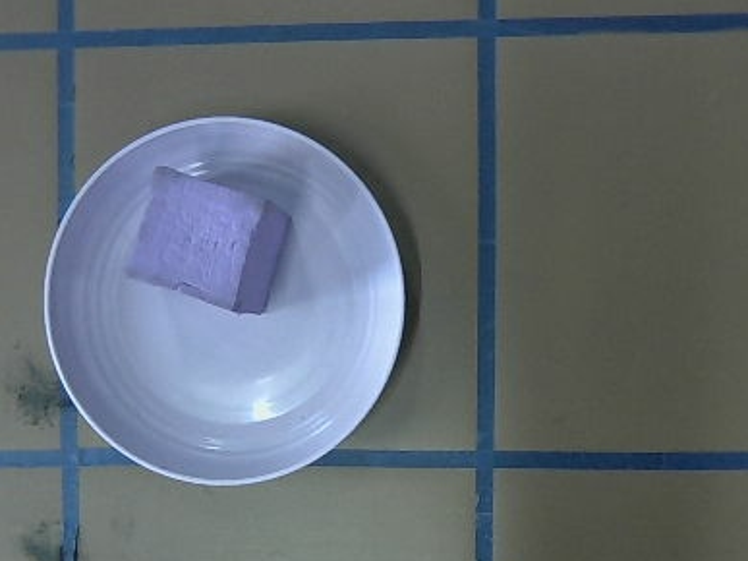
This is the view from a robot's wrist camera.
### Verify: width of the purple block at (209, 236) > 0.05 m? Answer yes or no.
Yes

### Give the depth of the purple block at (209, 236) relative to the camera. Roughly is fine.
45 cm

